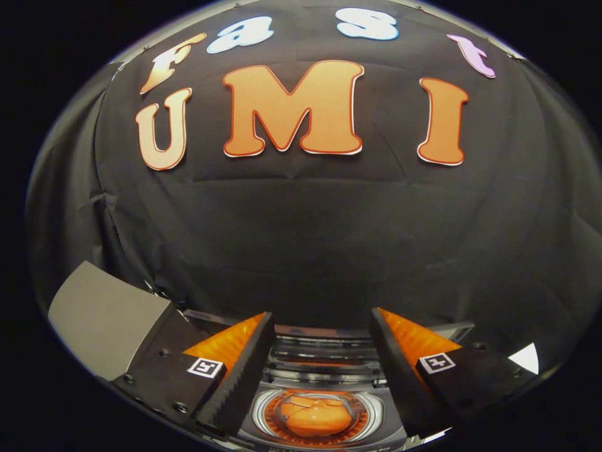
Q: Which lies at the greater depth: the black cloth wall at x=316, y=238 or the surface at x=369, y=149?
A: the black cloth wall at x=316, y=238
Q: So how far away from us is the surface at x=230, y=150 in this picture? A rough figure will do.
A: about 52 centimeters
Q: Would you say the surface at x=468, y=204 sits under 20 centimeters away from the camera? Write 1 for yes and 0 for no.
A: 0
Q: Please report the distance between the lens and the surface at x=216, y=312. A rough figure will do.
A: about 92 centimeters
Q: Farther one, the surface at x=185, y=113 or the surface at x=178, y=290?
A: the surface at x=178, y=290
